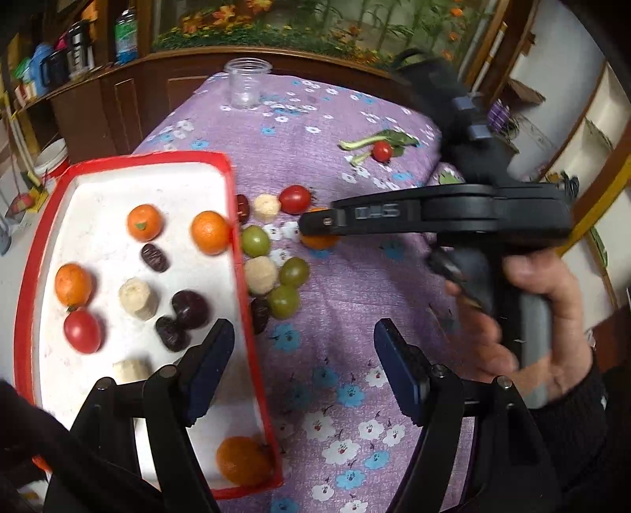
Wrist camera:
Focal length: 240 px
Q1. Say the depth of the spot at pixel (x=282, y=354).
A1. approx. 6.8 inches

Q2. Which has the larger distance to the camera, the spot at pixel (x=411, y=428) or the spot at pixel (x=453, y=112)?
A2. the spot at pixel (x=411, y=428)

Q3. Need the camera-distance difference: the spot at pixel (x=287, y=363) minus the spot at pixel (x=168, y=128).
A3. approx. -4.2 inches

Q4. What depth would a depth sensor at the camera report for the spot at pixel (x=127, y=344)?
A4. approx. 5.4 inches

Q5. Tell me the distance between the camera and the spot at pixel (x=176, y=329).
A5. approx. 5.7 inches

